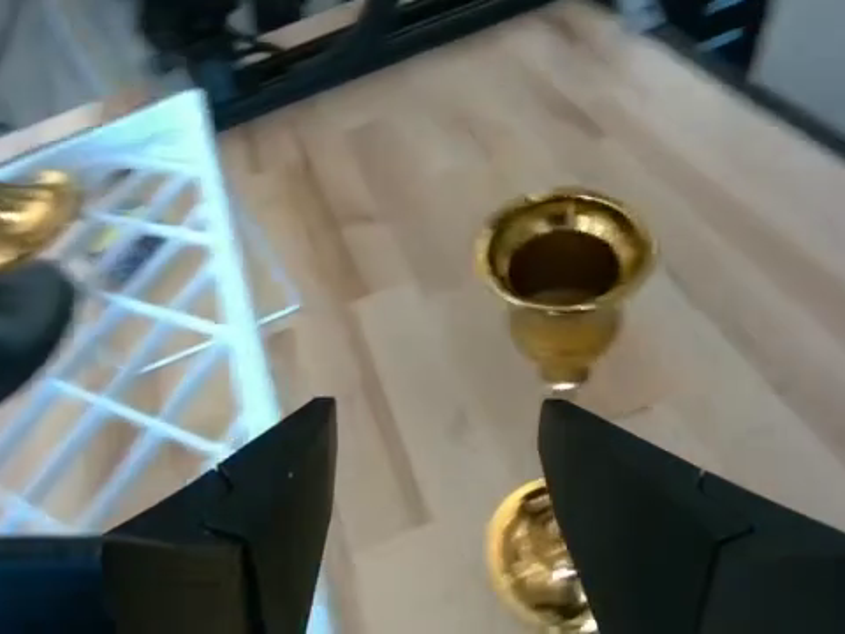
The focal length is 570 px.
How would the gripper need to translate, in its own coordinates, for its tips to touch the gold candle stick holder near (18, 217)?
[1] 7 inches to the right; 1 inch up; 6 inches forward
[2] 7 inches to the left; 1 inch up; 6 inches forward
[2] 7 inches to the left; 1 inch up; 6 inches forward
